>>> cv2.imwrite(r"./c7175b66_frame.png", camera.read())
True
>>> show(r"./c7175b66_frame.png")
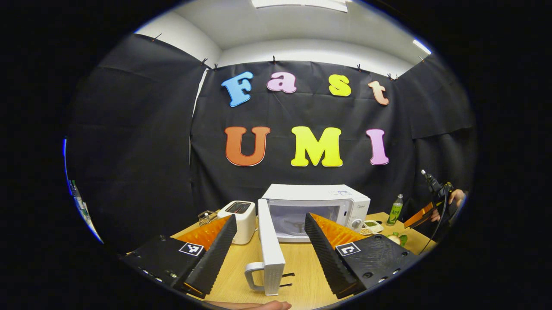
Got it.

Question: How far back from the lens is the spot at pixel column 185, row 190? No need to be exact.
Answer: 80 centimeters

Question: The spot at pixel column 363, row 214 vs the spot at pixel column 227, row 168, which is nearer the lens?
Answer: The spot at pixel column 363, row 214

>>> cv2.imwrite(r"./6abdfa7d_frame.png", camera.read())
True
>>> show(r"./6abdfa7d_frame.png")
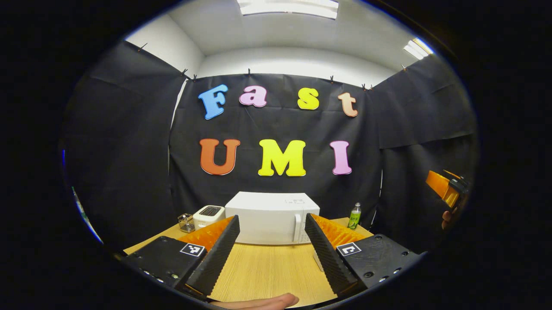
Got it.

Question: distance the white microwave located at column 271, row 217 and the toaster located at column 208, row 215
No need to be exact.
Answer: 30 centimeters

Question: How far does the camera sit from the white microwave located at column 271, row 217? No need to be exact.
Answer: 50 centimeters

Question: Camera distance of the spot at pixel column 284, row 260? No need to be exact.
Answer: 40 centimeters

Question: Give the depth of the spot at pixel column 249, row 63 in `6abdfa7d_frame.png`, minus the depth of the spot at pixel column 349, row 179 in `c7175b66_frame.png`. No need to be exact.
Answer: 35 centimeters

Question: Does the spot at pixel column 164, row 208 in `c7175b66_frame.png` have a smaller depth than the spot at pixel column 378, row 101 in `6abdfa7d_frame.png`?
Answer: Yes

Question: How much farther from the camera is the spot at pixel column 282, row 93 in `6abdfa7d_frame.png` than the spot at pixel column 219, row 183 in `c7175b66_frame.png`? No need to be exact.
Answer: 15 centimeters

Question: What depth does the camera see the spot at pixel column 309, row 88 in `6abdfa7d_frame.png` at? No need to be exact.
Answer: 103 centimeters

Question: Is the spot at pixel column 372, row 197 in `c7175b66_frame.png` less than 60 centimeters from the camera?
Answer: No

